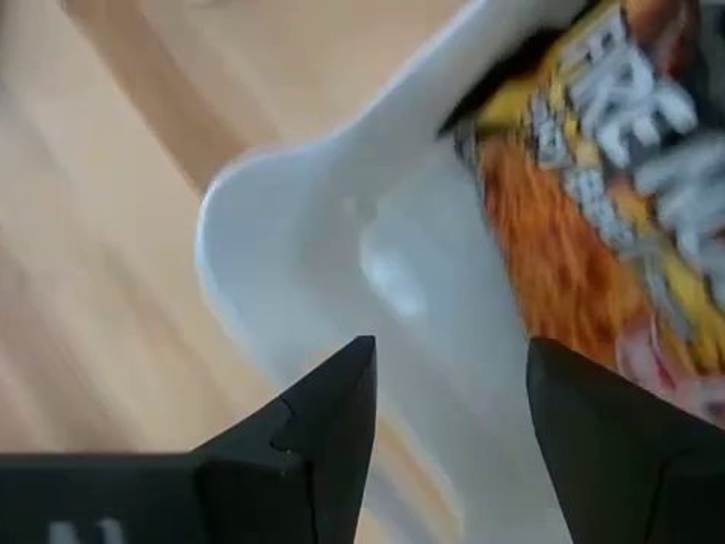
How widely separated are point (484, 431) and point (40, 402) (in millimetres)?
207

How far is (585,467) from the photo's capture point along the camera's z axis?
7.4 centimetres

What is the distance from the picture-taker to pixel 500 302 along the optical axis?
0.545 feet

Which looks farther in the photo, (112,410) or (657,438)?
(112,410)

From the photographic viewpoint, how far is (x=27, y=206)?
0.241 metres

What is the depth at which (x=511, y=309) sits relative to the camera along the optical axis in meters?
0.165

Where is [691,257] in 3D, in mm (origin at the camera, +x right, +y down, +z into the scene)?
(68, -3, 95)

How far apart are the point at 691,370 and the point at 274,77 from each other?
174 millimetres

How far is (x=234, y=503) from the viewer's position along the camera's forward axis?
0.134ft

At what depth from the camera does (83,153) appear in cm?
22.9

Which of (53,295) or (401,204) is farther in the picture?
(53,295)

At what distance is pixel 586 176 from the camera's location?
11.3 centimetres

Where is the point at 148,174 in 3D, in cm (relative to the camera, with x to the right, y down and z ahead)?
(-9.0, -4.2, 21.8)

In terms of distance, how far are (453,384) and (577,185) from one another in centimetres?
9.0

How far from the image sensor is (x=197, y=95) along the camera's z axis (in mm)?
209

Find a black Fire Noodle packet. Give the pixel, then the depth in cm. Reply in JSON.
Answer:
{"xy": [644, 198], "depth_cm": 10.2}

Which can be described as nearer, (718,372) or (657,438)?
(657,438)

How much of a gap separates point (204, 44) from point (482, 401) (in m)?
0.179
